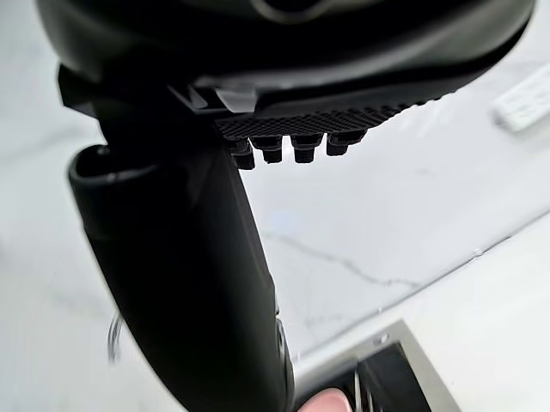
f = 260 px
depth check: the spot at x=485, y=391 vs the spot at x=410, y=153, which is farther
spot at x=410, y=153
Give me the direct distance from the spot at x=485, y=391 to the spot at x=469, y=229. Measure in meters. Just the number.
0.374
Now find how far the spot at x=521, y=90 is from the spot at x=410, y=153. Measure in meters. Just the number.
0.229
I'd like the distance from the camera to the spot at x=389, y=142. Measure in meters. Just the number.
0.571
In three-dimensional space, how far apart are the spot at x=389, y=142 and the spot at x=518, y=83? Measure in meters. Just the number.
0.274
